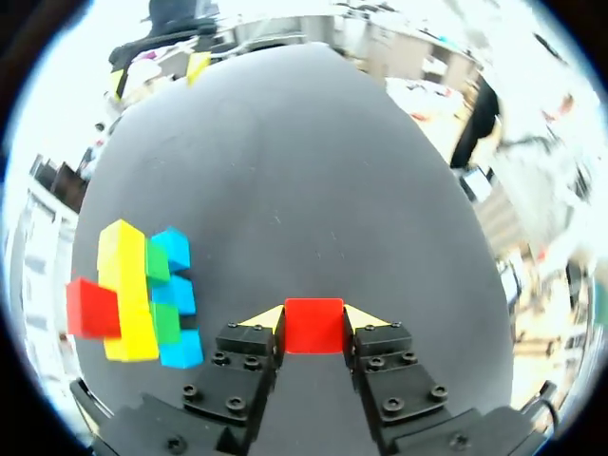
[request] Which of the surface at <450, 338> or the surface at <370, 166> is the shorter distance from the camera?
[reply] The surface at <450, 338>
[request] please estimate depth for the surface at <233, 167>
In centimeters, please.
[reply] 21.4 cm
[request] distance camera the surface at <375, 138>
In centimeters, please.
[reply] 23.2 cm
[request] Work out how far the surface at <383, 348> is from the camera's viewpoint. In centimeters, please.
[reply] 6.6 cm
